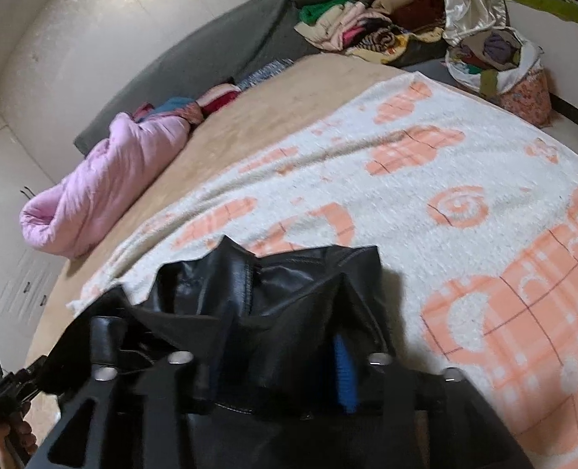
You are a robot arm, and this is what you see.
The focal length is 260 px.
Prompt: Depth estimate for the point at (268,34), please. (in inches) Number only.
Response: 53.4

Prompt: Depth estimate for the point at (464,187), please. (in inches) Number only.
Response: 8.8

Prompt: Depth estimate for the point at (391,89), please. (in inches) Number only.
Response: 17.2

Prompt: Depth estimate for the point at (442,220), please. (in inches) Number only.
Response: 8.5

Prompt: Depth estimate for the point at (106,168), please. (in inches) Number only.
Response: 30.9

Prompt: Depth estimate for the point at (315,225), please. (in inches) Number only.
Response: 11.7

